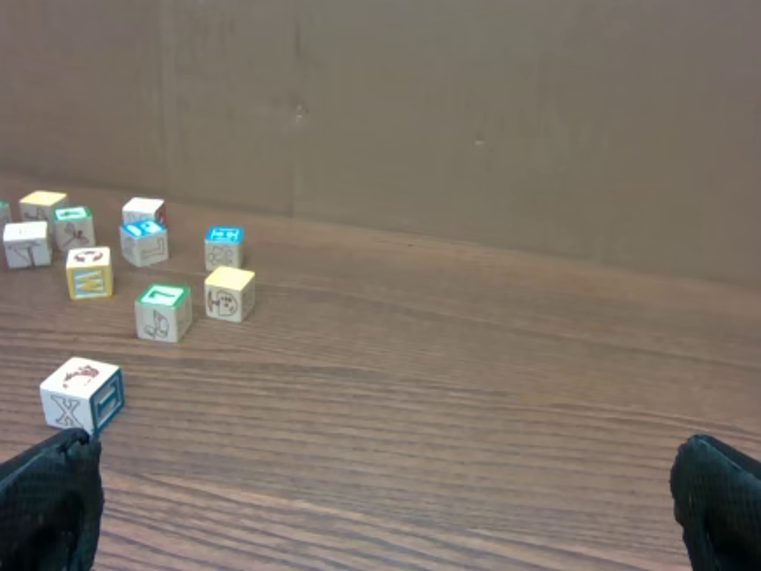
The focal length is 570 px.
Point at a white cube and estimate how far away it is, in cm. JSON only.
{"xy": [27, 233], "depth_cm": 47.1}
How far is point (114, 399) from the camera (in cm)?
33.6
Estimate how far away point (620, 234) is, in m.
0.624
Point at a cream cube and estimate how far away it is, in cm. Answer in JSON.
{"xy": [142, 233], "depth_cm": 49.7}
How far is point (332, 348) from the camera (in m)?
0.430
